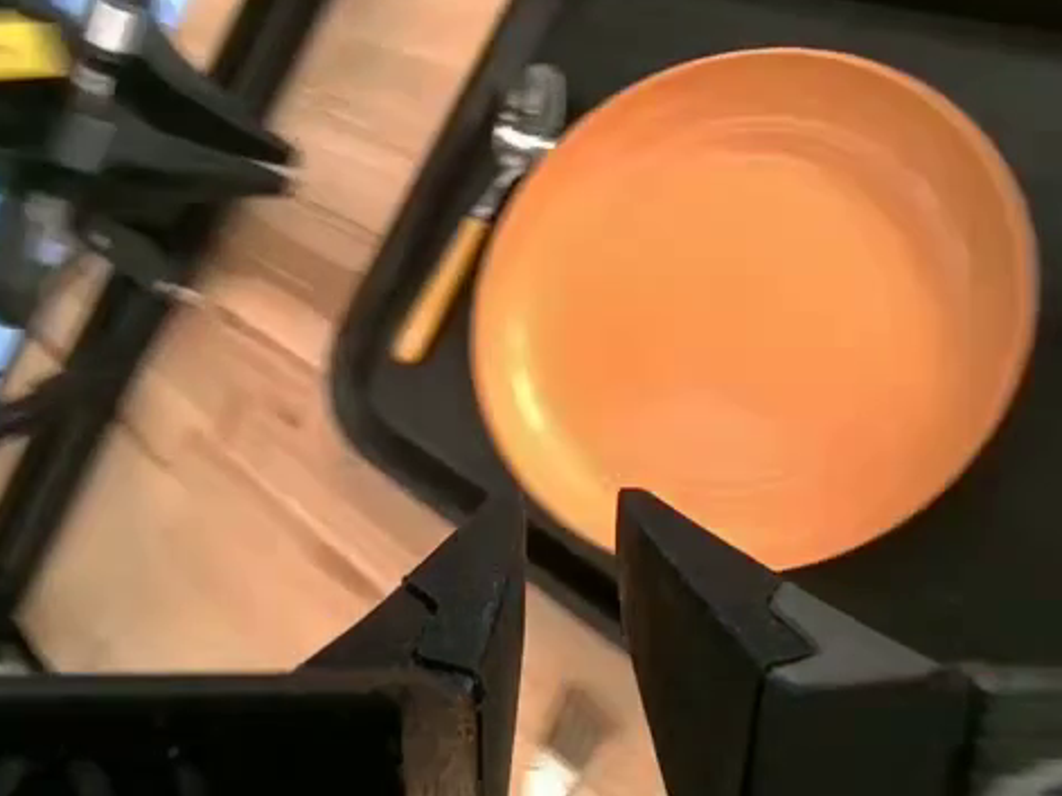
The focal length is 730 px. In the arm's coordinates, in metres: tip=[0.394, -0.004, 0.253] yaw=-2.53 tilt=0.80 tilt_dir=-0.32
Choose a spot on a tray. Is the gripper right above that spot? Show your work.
Tray: pixel (1042, 571)
Spot straight below the gripper: (826, 558)
Gap right in the image ≈ 0.075 m
Gap up in the image ≈ -0.006 m
Image right, in the arm's axes = (cos(yaw), sin(yaw)) = (cos(-2.53), sin(-2.53)) = (-0.819, -0.574)
Image up, in the arm's axes = (-sin(yaw), cos(yaw)) = (0.574, -0.819)
Move = gap right × image right + gap up × image up = 0.075 × (-0.819, -0.574) + (-0.006) × (0.574, -0.819) = (-0.065, -0.038) m
Goal = tip + move = (0.394, -0.004) + (-0.065, -0.038) = (0.329, -0.042) m
Distance to move = √((-0.065)² + (-0.038)²) = 0.075 m
Lined up (within 0.02 m)? 0.075 ≥ 0.02, so no
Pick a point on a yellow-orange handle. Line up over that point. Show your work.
Yellow-orange handle: pixel (427, 316)
Spot straight below the gripper: (826, 558)
Gap right in the image ≈ -0.215 m
Gap up in the image ≈ 0.148 m
Image right, in the arm's axes = (cos(yaw), sin(yaw)) = (cos(-2.53), sin(-2.53)) = (-0.819, -0.574)
Image up, in the arm's axes = (-sin(yaw), cos(yaw)) = (0.574, -0.819)
Move = gap right × image right + gap up × image up = -0.215 × (-0.819, -0.574) + 0.148 × (0.574, -0.819) = (0.261, 0.002) m
Goal = tip + move = (0.394, -0.004) + (0.261, 0.002) = (0.655, -0.002) m
Distance to move = √(0.261² + 0.002²) = 0.261 m
Already lined up (within 0.02 m)? 0.261 ≥ 0.02, so no
